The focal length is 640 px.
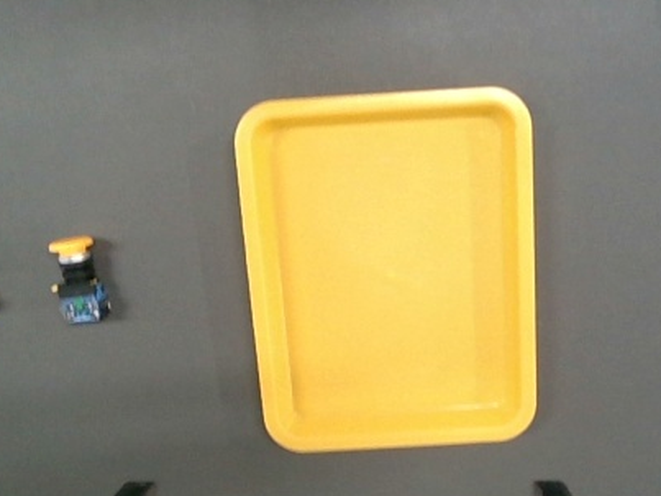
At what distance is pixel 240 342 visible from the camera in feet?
2.10

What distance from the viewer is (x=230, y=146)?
0.61 meters

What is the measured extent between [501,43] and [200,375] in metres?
0.43

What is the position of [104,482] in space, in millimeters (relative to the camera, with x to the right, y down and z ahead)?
(-239, 248, 675)

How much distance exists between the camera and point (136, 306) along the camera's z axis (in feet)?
2.11

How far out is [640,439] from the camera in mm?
619

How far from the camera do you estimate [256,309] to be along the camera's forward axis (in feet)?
1.97

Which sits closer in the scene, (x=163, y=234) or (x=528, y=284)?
(x=528, y=284)

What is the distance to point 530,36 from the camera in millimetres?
574

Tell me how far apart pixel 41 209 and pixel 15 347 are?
14.6 centimetres

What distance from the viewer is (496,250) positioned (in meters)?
0.60

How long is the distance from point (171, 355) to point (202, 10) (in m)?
0.33

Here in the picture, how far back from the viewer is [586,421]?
622 mm

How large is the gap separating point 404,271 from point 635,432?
292 millimetres

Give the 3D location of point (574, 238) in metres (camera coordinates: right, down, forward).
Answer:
(0.235, -0.009, 0.596)

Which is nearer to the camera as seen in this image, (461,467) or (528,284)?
(528,284)

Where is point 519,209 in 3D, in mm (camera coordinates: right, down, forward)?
(172, -35, 570)

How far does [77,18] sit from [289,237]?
0.28 m

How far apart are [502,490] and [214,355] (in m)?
0.33

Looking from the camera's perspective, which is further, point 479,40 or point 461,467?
point 461,467

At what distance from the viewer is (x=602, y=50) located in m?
0.57
